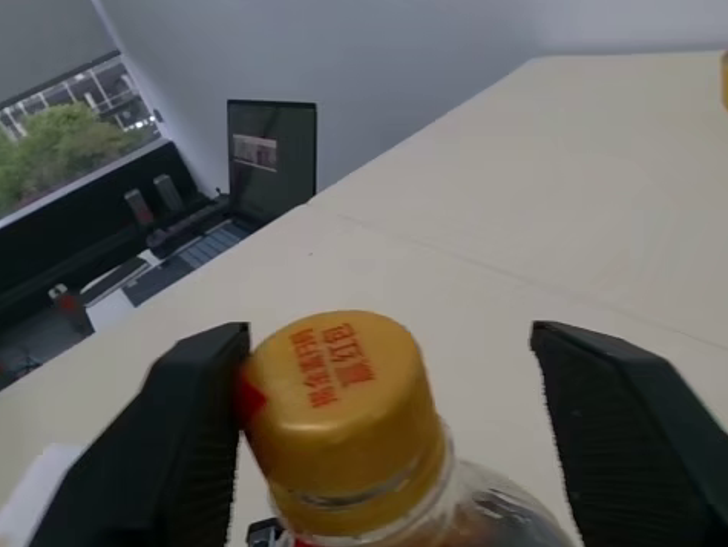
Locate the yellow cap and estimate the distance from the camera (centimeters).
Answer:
(341,406), 7.6 centimeters

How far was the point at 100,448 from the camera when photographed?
0.215 ft

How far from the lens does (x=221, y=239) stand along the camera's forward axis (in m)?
1.010

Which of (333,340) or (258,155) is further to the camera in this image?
(258,155)

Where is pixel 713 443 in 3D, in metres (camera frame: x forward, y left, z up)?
(0.067, -0.038, -0.018)

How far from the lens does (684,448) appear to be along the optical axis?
66mm

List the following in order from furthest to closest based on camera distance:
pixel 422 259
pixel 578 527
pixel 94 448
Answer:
pixel 422 259, pixel 578 527, pixel 94 448

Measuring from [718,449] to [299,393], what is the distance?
0.048 metres

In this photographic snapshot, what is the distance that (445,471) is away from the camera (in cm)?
8.5

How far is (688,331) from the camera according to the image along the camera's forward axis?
33.7 cm

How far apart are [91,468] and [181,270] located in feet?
3.098

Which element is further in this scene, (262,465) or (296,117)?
(296,117)

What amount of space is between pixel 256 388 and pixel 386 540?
1.07 inches

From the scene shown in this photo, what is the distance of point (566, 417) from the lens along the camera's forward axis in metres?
0.092

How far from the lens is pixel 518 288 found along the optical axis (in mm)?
421

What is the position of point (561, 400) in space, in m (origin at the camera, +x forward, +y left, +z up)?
(0.094, -0.030, -0.019)

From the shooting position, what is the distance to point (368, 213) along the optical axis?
62.3cm
